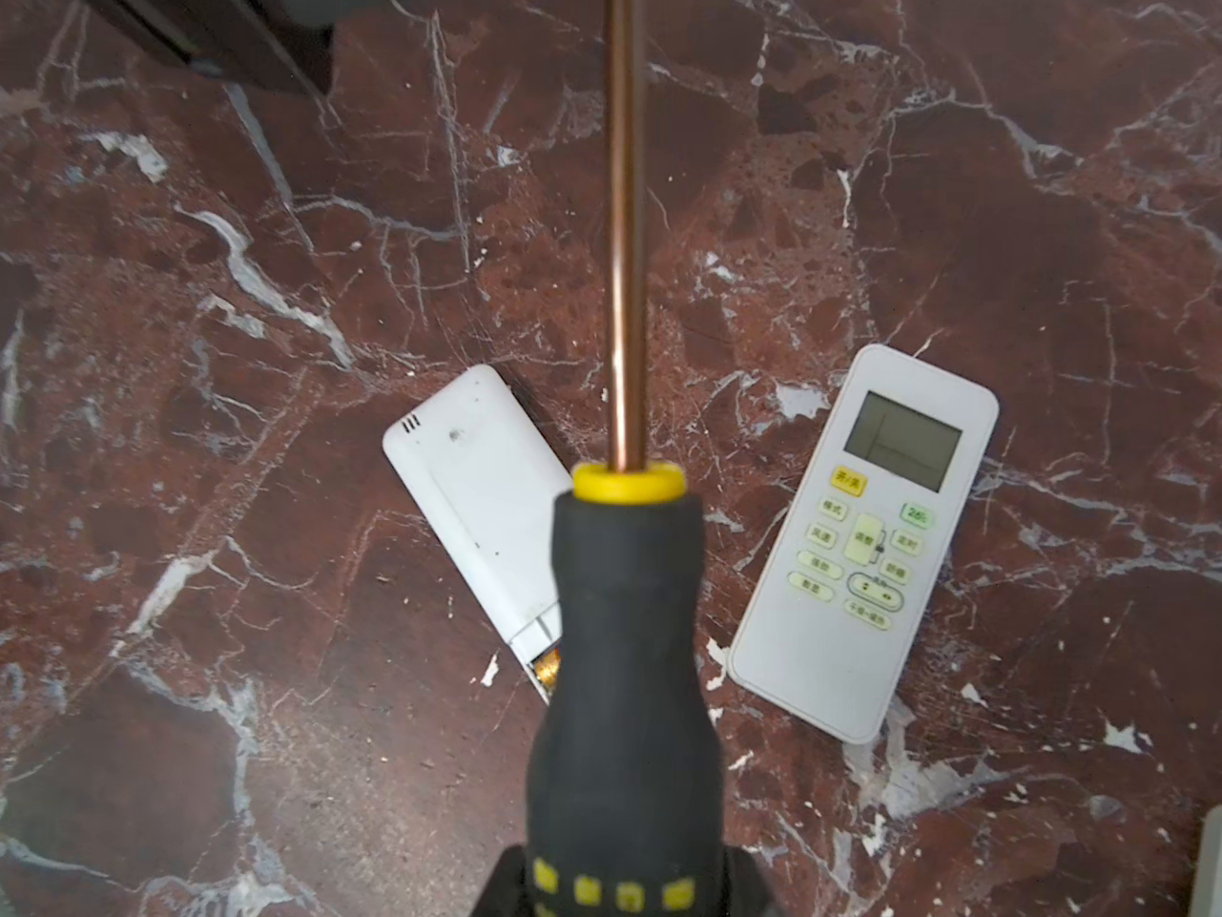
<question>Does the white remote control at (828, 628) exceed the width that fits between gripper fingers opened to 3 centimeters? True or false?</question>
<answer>True.</answer>
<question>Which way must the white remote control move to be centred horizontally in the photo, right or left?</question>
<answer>left</answer>
